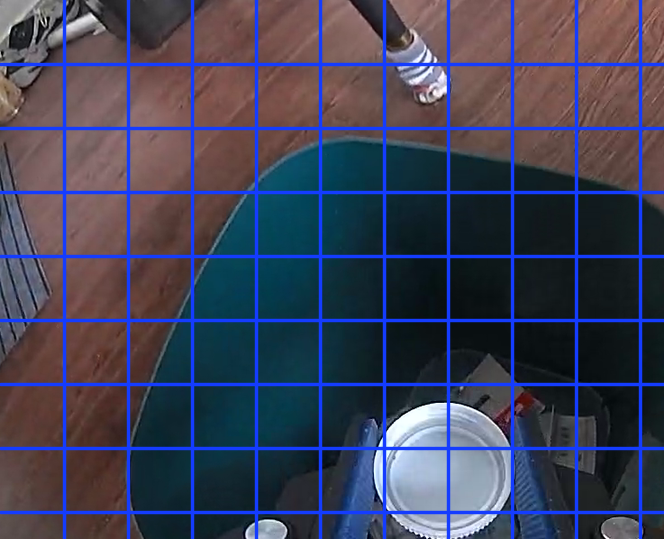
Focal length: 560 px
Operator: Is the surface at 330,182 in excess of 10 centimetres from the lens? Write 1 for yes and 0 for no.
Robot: 1
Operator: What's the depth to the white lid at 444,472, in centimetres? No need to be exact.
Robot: About 12 centimetres
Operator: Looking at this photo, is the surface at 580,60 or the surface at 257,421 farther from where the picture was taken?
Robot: The surface at 580,60
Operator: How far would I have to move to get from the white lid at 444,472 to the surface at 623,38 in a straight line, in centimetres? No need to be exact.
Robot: About 64 centimetres
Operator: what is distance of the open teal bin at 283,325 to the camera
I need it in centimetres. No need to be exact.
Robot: About 33 centimetres
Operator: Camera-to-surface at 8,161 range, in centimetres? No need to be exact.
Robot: About 104 centimetres
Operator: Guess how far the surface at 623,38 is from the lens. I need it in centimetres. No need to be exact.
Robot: About 56 centimetres
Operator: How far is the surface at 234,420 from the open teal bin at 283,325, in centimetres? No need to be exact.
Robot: About 6 centimetres
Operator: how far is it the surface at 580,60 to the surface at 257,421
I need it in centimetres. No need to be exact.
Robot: About 53 centimetres
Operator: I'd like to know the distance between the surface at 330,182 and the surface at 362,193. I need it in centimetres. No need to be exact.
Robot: About 2 centimetres
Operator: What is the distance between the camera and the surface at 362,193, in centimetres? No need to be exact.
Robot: About 29 centimetres
